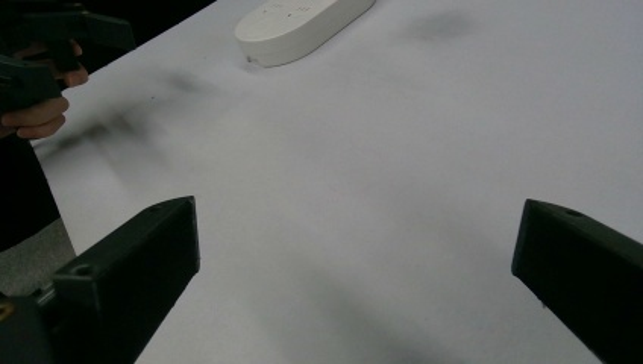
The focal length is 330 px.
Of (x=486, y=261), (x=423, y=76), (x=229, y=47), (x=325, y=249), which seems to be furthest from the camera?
(x=229, y=47)

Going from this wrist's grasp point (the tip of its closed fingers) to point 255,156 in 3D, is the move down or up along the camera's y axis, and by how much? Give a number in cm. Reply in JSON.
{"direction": "up", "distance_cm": 2.6}

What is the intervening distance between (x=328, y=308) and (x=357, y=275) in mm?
22

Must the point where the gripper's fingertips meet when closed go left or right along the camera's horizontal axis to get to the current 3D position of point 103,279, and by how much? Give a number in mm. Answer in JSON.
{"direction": "left", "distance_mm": 48}

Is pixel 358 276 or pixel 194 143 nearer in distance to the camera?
pixel 358 276

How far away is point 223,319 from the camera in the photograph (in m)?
0.17

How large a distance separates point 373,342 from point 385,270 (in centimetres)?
3.4

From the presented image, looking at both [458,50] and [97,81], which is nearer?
[458,50]

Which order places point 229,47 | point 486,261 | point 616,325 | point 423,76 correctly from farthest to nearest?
point 229,47 → point 423,76 → point 486,261 → point 616,325

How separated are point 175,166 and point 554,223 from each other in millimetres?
269

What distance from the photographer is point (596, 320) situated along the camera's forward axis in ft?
0.23

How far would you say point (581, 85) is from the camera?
204mm

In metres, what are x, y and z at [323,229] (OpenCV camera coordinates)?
(0.002, 0.028, 0.192)

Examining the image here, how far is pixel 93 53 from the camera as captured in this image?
52.1 cm

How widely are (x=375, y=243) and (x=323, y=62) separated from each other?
0.20 metres

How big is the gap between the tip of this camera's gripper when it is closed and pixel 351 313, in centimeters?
7.2

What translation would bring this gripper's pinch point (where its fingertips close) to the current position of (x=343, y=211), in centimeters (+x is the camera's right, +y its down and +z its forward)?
(0.5, 1.1, 8.5)

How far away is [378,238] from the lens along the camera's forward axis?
0.18 m

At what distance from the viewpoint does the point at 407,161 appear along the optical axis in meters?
0.21

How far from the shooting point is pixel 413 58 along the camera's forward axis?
10.94 inches

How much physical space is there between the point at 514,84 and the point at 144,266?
24.3 centimetres

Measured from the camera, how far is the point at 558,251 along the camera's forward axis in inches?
3.00

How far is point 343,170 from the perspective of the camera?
0.22 m

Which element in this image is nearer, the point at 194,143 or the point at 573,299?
the point at 573,299

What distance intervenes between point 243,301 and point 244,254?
29mm

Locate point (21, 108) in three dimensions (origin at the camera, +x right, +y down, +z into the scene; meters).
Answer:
(-0.266, -0.065, 0.291)

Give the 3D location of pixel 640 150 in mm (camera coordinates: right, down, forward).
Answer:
(161, -16, 166)
